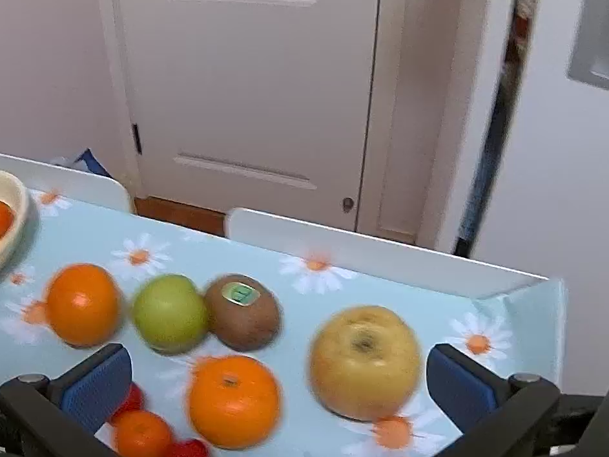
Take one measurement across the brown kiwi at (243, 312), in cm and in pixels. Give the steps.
Physical size ≈ 5.1 cm
Endpoints: (208, 319), (279, 305)
Size in pixels = √((279 − 208)² + (319 − 305)²) = 72 px
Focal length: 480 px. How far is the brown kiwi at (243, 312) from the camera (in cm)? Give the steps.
Distance = focal length × physical size ÷ size in pixels = 480 × 5.1 ÷ 72 = 34.0 cm
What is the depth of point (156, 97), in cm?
146.9
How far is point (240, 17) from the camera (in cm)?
120.4
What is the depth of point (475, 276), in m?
0.358
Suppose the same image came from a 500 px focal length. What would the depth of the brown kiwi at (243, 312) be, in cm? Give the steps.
Distance = focal length × physical size ÷ size in pixels = 500 × 5.1 ÷ 72 = 35.4 cm
